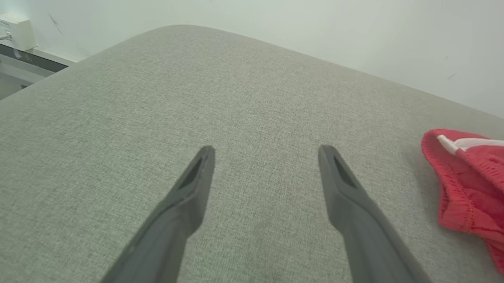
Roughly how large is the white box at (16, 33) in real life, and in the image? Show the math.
Physical size ~ 10.9 cm
Edge pixels: (10, 14), (22, 50)
Size in the image = sqrt((22 - 10)**2 + (50 - 14)**2) = 38 px
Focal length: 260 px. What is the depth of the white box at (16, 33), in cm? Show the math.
Depth = focal length * physical size / size in the image = 260 * 10.9 / 38 = 74.6 cm
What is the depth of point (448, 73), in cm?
56.1
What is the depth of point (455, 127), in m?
0.318
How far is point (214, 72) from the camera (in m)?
0.318
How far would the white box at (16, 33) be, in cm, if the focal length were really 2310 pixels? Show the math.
Depth = focal length * physical size / size in the image = 2310 * 10.9 / 38 = 662.6 cm
